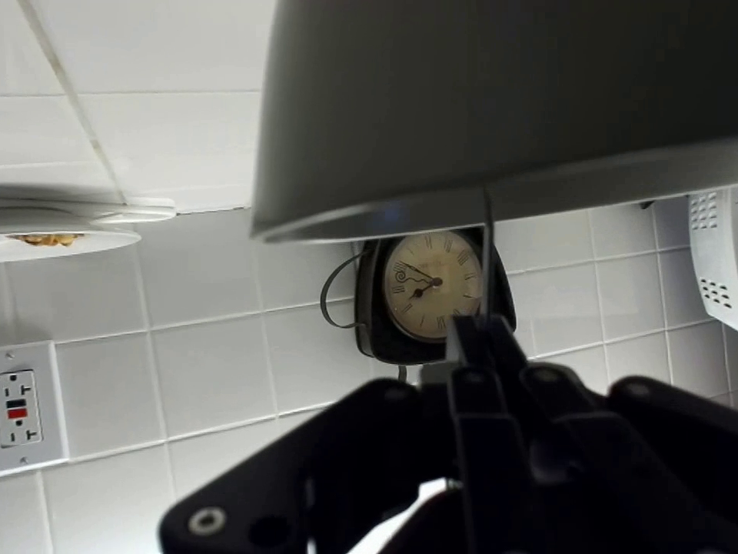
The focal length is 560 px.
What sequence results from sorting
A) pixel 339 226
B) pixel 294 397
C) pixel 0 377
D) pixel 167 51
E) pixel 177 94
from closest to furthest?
pixel 339 226 < pixel 167 51 < pixel 177 94 < pixel 0 377 < pixel 294 397

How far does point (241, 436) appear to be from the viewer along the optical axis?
1.920 feet

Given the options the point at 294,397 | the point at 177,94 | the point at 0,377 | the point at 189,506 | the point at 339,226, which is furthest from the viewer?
the point at 294,397

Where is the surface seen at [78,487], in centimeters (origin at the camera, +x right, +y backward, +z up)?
(-27.4, -53.6, -19.9)

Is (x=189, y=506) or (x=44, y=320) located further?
(x=44, y=320)

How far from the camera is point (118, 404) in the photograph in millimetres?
549

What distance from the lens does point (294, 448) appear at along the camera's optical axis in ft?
0.334

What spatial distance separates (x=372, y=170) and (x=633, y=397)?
0.079 meters

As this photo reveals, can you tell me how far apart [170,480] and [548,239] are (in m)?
0.514

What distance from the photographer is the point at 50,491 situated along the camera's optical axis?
0.529 m

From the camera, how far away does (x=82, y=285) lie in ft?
1.778

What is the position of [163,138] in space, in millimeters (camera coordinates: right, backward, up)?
(-105, -290, 71)

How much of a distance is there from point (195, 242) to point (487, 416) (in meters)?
0.514

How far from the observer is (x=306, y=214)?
8.7 cm

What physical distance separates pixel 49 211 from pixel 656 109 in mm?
421

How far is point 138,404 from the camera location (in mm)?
555

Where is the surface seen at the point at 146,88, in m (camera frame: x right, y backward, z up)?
(-0.084, -0.215, 0.071)

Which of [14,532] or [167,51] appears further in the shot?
[14,532]

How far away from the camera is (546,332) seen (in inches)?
27.84

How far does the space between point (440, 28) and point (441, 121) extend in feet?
0.042

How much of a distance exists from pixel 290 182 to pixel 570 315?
2.251 ft

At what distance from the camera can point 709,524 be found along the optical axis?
7.5 cm

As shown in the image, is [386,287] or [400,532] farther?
[386,287]
